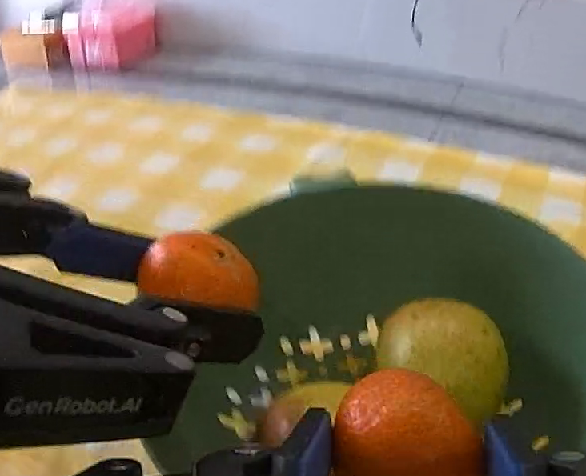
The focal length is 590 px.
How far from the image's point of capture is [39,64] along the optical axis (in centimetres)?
201.4

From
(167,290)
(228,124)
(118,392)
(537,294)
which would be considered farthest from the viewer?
(228,124)

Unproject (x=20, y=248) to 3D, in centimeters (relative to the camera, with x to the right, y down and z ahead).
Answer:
(-9.1, 0.2, 18.5)

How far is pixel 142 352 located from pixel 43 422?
3.3 cm

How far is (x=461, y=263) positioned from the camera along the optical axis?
287mm

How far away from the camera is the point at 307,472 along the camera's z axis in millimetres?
106

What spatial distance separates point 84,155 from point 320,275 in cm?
31.6

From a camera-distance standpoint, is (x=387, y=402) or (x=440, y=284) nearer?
(x=387, y=402)

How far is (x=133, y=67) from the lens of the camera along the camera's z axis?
1.881 m

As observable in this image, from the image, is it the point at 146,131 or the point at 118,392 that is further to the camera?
the point at 146,131

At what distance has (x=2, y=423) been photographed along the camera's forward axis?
0.100m

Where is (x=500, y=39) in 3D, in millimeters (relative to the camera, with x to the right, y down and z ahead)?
(537, -545, 1486)

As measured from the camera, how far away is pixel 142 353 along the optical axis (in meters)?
0.134

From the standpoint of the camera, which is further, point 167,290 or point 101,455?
point 101,455

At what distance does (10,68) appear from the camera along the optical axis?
2.106 m

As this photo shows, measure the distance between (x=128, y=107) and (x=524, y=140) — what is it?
103.9 cm

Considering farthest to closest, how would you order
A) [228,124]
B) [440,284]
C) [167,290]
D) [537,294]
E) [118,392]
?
[228,124], [440,284], [537,294], [167,290], [118,392]

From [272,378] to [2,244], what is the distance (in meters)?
0.165

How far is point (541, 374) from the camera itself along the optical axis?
0.848ft

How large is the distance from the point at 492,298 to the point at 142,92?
1.587 metres

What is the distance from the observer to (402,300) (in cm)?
30.6

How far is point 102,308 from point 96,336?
1.5cm

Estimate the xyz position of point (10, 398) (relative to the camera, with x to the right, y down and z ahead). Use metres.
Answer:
(-0.054, 0.028, 0.100)
